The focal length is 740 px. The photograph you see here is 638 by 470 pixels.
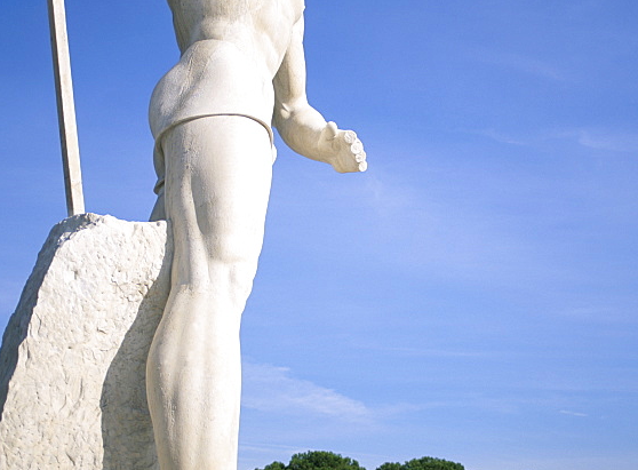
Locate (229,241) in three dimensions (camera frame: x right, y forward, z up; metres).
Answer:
(-0.34, 2.89, -0.02)

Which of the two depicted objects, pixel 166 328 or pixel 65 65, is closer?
pixel 166 328

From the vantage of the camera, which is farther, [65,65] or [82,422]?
[65,65]

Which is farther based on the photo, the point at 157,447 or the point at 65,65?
the point at 65,65

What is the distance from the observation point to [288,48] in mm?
3863

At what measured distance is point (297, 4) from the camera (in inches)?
145

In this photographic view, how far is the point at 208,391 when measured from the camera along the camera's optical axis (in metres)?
2.66

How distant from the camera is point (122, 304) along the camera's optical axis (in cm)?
288

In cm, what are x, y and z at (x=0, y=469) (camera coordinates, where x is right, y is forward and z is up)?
(-105, 257, -77)

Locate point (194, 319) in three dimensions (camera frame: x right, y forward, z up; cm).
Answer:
(-45, 275, -31)

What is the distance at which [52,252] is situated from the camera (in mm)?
2932

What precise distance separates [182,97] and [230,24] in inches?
17.9

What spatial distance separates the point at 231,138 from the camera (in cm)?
298

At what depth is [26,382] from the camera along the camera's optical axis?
2.68m

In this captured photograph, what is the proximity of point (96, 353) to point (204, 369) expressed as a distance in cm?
44

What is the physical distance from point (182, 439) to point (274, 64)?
1.77 m

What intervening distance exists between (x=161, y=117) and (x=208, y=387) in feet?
3.76

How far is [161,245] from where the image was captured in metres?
2.97

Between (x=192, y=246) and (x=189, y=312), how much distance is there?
0.27 meters

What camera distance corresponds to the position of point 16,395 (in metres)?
2.66

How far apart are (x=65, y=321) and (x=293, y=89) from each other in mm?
1791
